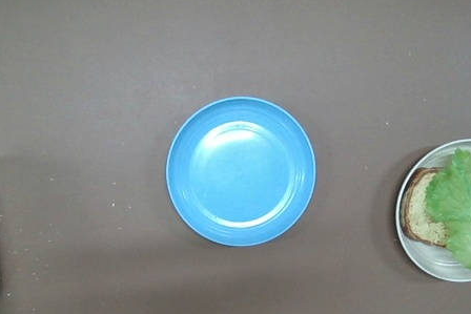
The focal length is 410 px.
1. the blue plate how wide
0.199 metres
